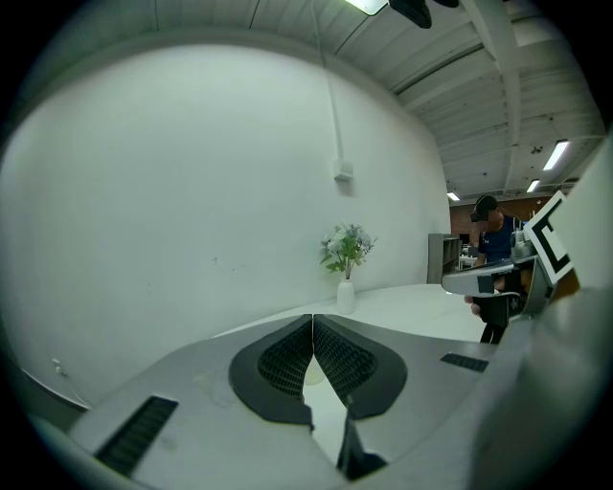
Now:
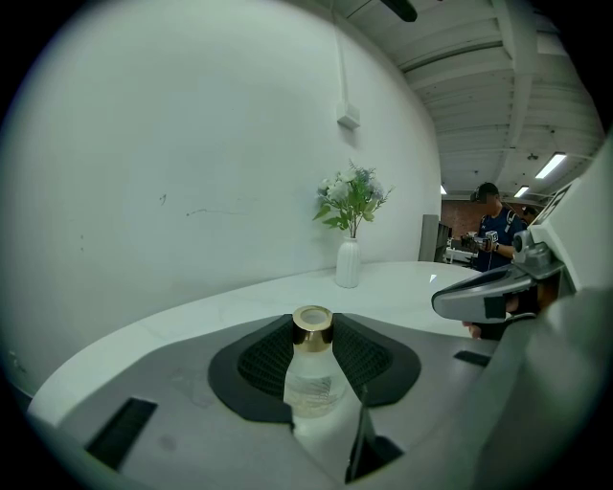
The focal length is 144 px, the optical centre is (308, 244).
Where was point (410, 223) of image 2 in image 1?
[413, 246]
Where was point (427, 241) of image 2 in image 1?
[434, 259]
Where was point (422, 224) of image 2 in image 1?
[428, 243]
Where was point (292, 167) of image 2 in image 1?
[301, 227]
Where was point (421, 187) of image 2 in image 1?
[424, 207]
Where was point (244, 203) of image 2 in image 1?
[270, 259]
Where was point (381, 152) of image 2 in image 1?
[377, 191]
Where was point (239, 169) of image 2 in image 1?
[264, 236]
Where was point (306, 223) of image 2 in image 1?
[315, 266]
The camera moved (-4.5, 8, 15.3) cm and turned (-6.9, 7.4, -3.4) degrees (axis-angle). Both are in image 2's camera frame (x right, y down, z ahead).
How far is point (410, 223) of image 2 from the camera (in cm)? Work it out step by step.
Same point in image 1: (413, 246)
Lens distortion: too large to triangulate
Estimated depth ≈ 84.5 cm
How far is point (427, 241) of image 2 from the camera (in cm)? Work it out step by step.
Same point in image 1: (434, 259)
Lens distortion: too large to triangulate
Estimated depth ≈ 99.1 cm
